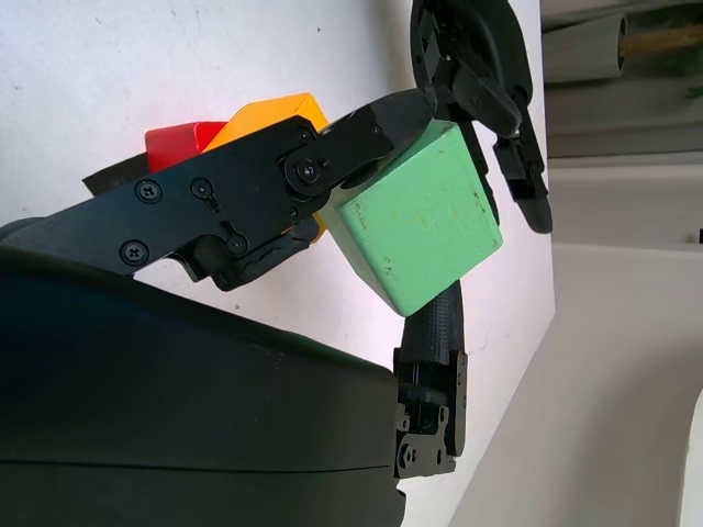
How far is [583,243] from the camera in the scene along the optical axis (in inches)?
56.55

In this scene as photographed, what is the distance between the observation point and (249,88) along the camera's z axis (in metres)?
0.274

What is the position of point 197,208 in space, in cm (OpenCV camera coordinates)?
(-2.9, -1.0, 7.6)

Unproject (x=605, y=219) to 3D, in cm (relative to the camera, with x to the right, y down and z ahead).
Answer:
(87.5, -16.3, 153.2)

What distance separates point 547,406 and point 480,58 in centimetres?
91.9

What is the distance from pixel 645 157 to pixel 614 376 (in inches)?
49.58

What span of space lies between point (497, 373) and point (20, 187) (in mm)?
675

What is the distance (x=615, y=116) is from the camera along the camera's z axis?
1.792 meters

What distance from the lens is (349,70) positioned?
34.2 centimetres

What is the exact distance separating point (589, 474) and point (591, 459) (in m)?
0.035

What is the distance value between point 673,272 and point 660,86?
2.872 feet

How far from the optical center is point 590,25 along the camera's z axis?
165.6 centimetres

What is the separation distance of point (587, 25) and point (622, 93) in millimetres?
306

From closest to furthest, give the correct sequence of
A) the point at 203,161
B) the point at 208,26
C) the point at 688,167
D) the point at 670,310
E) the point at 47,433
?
the point at 47,433 < the point at 203,161 < the point at 208,26 < the point at 670,310 < the point at 688,167

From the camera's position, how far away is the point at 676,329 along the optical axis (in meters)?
1.087

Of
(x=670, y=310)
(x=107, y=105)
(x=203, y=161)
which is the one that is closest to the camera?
(x=203, y=161)

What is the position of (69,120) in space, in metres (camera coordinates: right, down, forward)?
(-0.137, -0.068, 0.201)

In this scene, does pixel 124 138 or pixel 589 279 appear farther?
pixel 589 279

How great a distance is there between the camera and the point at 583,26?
1.667 meters

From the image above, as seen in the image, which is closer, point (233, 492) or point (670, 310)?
point (233, 492)

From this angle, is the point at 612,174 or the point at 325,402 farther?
the point at 612,174

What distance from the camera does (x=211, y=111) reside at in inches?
10.06

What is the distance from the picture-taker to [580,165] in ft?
6.260
